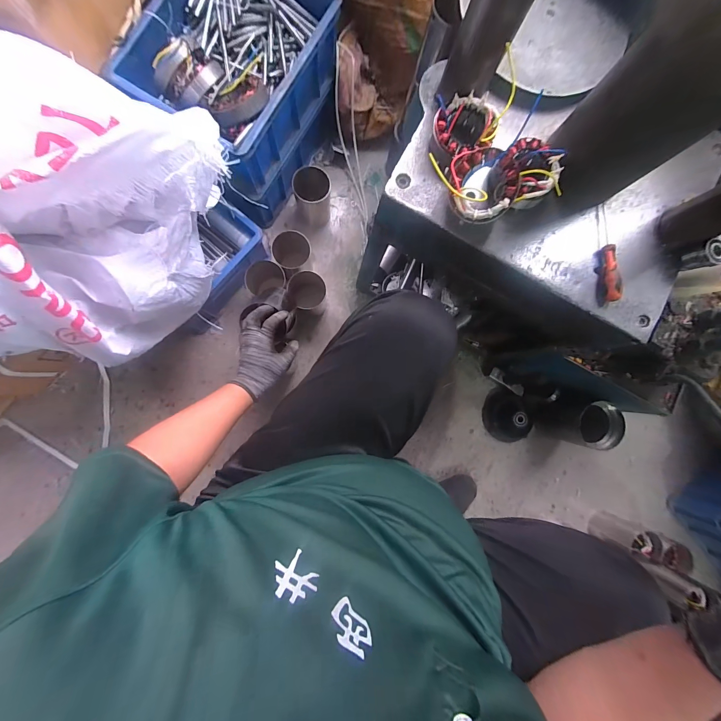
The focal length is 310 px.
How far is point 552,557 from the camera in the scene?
18.04 inches

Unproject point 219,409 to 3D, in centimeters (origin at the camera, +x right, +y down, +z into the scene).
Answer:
(-23.3, 8.0, 51.6)

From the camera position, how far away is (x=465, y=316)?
0.878m

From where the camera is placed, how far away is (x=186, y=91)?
608mm

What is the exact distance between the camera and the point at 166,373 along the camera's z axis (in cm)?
82.6

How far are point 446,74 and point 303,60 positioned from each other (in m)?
0.377

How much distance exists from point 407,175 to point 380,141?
610 millimetres

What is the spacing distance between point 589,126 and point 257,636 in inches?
23.24

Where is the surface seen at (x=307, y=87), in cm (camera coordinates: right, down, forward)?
(-11.8, -60.8, 69.9)

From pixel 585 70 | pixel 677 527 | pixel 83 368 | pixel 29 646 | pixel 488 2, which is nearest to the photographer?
pixel 29 646

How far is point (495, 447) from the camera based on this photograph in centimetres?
92.0

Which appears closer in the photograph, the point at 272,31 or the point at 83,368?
the point at 272,31

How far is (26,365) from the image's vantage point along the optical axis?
2.362 ft

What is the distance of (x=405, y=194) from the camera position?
0.453m

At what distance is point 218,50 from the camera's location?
0.675m

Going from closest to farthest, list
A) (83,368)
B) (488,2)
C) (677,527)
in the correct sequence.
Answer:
(488,2)
(83,368)
(677,527)

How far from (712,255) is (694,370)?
248 mm

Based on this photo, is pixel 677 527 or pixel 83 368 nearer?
pixel 83 368

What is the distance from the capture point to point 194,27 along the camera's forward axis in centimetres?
66.0

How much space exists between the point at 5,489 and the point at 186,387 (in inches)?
19.45

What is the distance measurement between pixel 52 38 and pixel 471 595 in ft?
3.273

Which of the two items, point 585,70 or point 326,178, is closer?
point 585,70

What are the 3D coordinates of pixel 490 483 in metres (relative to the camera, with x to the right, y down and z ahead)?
(0.378, 0.359, 0.915)
